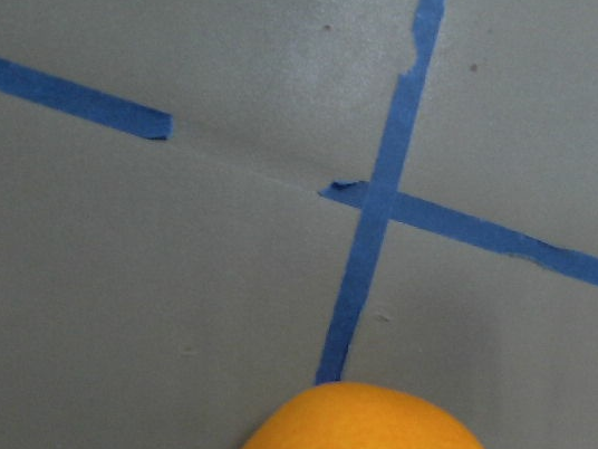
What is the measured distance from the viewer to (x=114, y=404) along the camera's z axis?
0.152m

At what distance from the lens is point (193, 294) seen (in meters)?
0.159

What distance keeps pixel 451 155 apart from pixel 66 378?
5.60 inches

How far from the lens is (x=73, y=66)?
161 millimetres

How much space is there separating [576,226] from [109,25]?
0.174 meters

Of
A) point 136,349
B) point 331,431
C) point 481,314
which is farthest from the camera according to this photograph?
point 481,314

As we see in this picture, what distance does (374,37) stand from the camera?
0.590ft

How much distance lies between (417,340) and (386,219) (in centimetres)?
4.1

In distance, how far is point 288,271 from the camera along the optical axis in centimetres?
16.5

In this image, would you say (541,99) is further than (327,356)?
Yes

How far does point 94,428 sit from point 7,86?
0.105 m

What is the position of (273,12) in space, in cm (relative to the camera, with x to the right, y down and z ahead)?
(-0.8, -7.1, 17.4)

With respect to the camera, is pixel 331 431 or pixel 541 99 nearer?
pixel 331 431

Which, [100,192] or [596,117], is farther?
[596,117]

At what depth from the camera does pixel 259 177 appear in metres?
0.167

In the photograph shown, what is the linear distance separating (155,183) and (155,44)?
4.5 centimetres

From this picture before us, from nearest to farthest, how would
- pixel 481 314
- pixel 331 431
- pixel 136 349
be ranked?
1. pixel 331 431
2. pixel 136 349
3. pixel 481 314

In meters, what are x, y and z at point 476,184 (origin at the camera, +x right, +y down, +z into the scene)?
(0.062, -0.014, 0.181)

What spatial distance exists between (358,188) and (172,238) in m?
0.063

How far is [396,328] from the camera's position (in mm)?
170

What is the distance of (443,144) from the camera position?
0.180 metres

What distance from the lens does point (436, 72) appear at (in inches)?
7.19

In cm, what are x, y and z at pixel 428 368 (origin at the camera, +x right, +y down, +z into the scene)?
(4.3, 4.7, 17.0)
